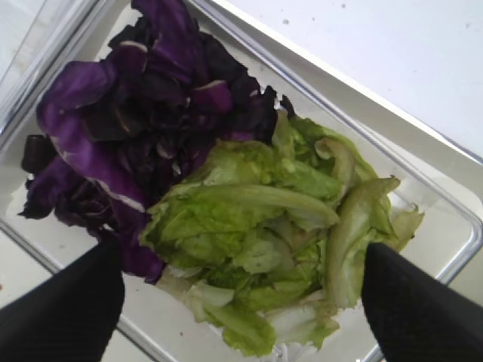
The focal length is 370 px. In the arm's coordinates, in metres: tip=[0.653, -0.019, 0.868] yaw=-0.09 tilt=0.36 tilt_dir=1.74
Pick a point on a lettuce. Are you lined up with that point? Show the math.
Lettuce: at (272, 234)
Spot straight below the gripper: (253, 234)
Offset right in the image ~ 0.009 m
Offset up in the image ~ -0.001 m
Image right, in the arm's axes = (cos(yaw), sin(yaw)) = (cos(-0.09), sin(-0.09)) = (0.996, -0.090)
Image up, in the arm's axes = (-sin(yaw), cos(yaw)) = (0.090, 0.996)
Move = offset right * image right + offset up * image up = 0.009 * (0.996, -0.090) + (-0.001) * (0.090, 0.996) = (0.009, -0.002) m
New position = tip + move = (0.653, -0.019) + (0.009, -0.002) = (0.662, -0.021) m
Distance to move = sqrt(0.009**2 + (-0.002)**2) = 0.009 m
Lined up (within 0.02 m)? 0.009 < 0.02, so yes
